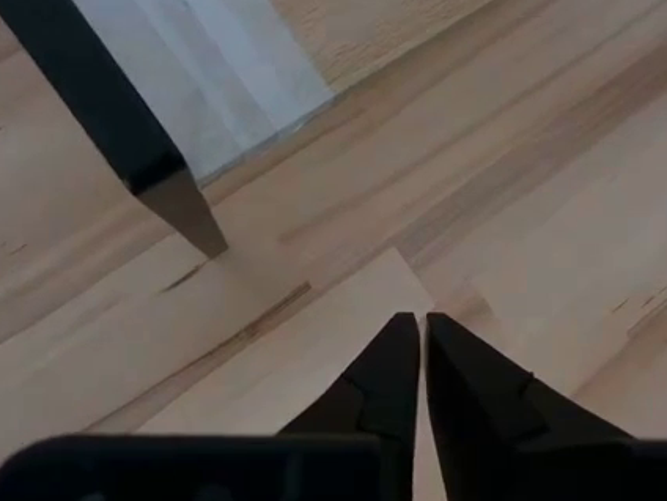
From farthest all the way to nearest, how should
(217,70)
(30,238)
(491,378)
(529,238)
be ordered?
(529,238) → (30,238) → (217,70) → (491,378)

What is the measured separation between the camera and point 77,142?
26.4 centimetres

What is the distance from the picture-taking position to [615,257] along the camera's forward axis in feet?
1.000

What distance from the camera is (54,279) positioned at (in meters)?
0.258

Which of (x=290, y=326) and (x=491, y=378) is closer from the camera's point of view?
(x=491, y=378)

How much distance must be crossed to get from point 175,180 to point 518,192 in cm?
24.6

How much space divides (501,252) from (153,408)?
20.6cm

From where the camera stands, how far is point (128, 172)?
0.091m

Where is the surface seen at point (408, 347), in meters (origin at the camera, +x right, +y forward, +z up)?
(0.013, 0.086, -0.017)

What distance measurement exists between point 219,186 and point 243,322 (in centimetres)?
7.2

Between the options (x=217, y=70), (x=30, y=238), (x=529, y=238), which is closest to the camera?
(x=217, y=70)

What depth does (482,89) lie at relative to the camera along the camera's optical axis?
0.985ft

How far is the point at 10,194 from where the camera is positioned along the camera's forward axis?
0.258m

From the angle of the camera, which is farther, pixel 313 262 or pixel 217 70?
pixel 313 262

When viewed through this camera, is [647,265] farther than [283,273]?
Yes

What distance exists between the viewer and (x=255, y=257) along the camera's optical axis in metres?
0.272

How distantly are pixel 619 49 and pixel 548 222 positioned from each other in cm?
13.0

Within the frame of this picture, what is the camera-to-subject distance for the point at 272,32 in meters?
0.129

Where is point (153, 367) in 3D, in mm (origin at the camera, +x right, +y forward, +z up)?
(-89, 261, -58)

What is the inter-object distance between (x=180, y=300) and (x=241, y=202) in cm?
5.9

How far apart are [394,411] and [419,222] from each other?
230 millimetres

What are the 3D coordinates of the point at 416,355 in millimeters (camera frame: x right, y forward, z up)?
(14, 85, -18)

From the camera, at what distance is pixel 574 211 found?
11.93 inches
